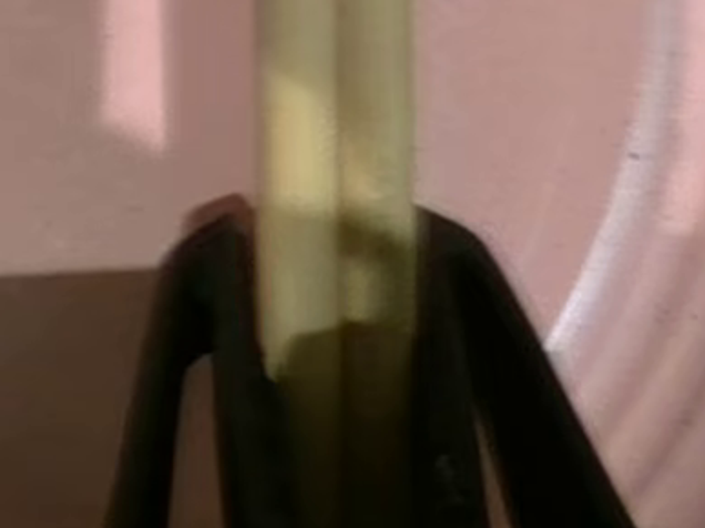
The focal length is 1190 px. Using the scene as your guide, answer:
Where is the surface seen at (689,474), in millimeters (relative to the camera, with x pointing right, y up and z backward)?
(38, -24, -139)

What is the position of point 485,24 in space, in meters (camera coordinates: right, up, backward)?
(0.014, 0.027, -0.135)

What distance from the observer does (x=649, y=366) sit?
14.0 centimetres

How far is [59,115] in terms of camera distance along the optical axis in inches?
4.91

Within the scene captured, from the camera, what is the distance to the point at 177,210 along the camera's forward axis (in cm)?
12.8

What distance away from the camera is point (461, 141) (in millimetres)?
135

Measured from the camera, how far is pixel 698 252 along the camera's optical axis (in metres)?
0.14

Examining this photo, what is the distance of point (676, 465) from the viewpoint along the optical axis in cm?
13.9

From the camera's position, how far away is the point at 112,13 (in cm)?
12.5

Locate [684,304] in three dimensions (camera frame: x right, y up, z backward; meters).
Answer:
(0.038, -0.005, -0.140)

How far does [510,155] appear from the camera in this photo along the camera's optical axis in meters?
0.14

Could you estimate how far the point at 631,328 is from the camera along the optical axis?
0.14m
